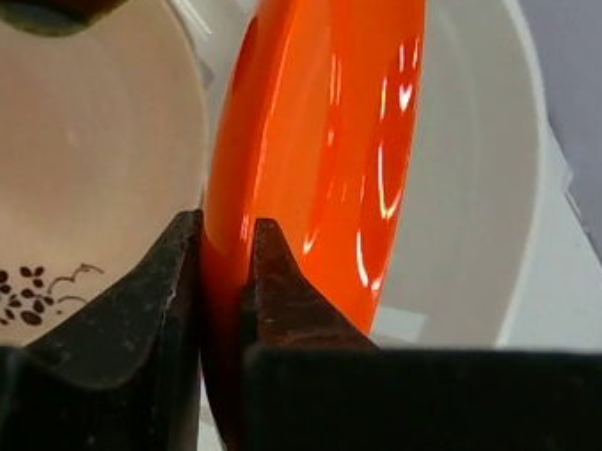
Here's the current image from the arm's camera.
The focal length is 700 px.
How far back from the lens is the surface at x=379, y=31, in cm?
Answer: About 20.6 centimeters.
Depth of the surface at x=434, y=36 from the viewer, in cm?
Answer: 32.9 centimeters from the camera.
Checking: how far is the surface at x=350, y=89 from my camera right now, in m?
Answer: Roughly 0.209 meters.
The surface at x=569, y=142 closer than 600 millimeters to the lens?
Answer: no
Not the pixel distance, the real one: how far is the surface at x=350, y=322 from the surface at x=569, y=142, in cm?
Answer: Roughly 73.6 centimeters in a straight line.
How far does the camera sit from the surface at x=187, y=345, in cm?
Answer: 9.8 centimeters, roughly.
